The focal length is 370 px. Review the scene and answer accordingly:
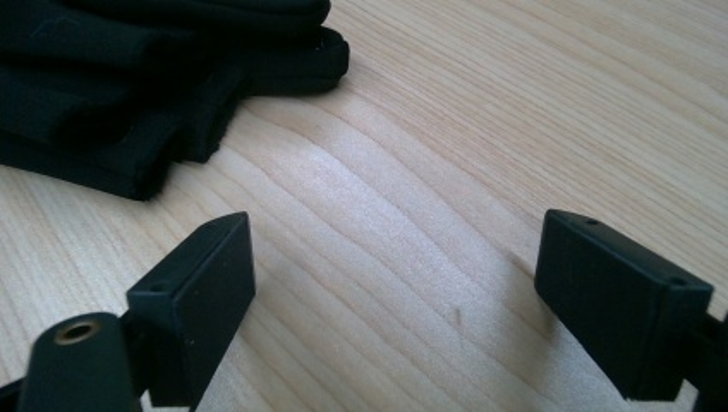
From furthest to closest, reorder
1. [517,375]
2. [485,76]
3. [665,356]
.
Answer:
[485,76] > [517,375] > [665,356]

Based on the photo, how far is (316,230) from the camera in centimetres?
11.1

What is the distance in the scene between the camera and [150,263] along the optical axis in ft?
0.348

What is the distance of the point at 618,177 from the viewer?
12.2 cm

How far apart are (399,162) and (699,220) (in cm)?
9.5

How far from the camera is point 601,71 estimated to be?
145 mm

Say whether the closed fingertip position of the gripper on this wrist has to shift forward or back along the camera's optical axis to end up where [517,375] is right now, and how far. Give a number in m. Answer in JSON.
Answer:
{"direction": "back", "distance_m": 0.019}

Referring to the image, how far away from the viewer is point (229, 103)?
0.418 feet

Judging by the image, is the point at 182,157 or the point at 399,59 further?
the point at 399,59

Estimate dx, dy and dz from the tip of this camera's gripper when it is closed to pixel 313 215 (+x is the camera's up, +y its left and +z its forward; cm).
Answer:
(0.6, 2.4, 0.2)

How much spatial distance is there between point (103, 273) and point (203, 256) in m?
0.058

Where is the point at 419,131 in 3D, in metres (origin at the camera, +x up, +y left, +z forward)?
(0.026, -0.020, 0.130)

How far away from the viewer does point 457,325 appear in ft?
0.324

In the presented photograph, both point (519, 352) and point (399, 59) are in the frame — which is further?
point (399, 59)

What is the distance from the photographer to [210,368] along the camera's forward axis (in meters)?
0.067

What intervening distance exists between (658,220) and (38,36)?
189mm

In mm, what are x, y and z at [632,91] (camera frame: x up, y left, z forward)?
(44, -103, 140)

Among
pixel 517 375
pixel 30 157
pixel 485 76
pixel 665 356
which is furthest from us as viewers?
pixel 485 76

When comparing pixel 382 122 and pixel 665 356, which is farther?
pixel 382 122

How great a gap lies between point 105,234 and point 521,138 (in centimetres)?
13.7

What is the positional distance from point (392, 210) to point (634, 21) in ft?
0.468

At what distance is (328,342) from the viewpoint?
96 millimetres

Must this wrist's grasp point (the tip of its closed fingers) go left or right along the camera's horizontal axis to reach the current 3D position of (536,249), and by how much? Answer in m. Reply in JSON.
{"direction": "right", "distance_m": 0.042}

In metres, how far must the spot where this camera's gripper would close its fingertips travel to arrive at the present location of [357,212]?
0.013

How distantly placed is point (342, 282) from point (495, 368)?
4.5 cm

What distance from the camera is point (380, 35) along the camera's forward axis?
0.506 ft

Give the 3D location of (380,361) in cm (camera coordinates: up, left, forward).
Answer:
(-3.9, -0.5, 9.4)
